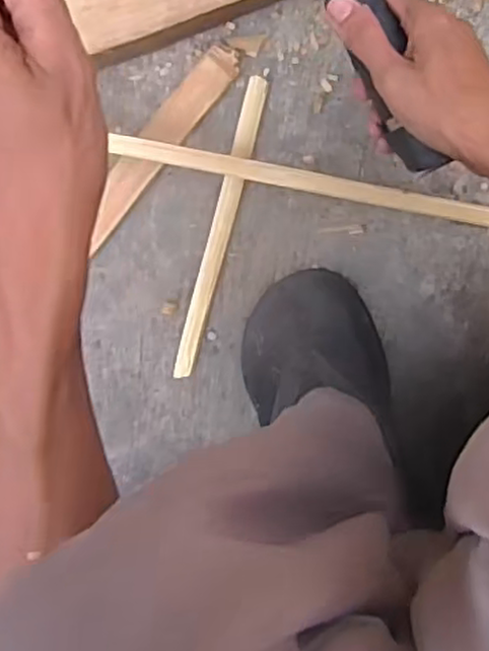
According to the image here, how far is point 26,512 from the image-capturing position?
318mm

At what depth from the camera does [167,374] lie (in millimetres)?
618

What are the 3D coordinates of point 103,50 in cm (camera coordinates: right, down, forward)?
(-9.9, -19.7, 49.2)

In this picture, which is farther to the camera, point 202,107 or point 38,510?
point 202,107

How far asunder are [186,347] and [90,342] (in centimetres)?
7.8

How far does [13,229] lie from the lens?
28.1 cm

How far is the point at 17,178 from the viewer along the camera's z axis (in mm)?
273

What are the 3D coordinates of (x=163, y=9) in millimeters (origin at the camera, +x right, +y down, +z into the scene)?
(-57, -220, 468)

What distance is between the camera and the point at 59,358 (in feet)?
1.00

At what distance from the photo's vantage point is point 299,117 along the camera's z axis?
0.52m

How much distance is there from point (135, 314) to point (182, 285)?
0.151 ft

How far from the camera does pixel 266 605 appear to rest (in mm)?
208

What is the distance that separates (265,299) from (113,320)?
12.9 centimetres

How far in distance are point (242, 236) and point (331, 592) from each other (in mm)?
372

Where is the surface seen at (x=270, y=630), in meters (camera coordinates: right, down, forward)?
(0.009, 0.074, 0.198)

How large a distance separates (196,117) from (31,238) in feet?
0.92

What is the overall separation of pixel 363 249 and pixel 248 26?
0.638ft

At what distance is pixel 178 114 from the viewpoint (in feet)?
1.74

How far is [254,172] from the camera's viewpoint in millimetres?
530
